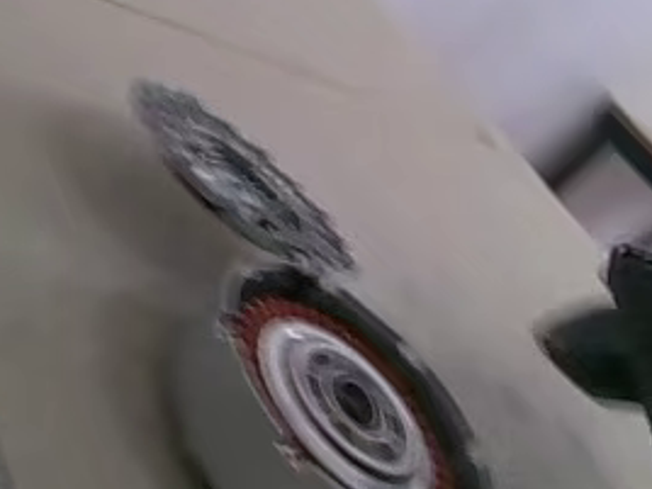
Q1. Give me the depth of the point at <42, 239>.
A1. About 24.2 cm from the camera.

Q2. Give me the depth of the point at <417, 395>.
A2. About 28.3 cm from the camera.

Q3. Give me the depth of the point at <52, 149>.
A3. About 27.6 cm from the camera.

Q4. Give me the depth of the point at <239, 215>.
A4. About 27.7 cm from the camera.

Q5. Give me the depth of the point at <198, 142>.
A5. About 29.4 cm from the camera.

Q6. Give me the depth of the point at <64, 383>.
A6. About 20.9 cm from the camera.

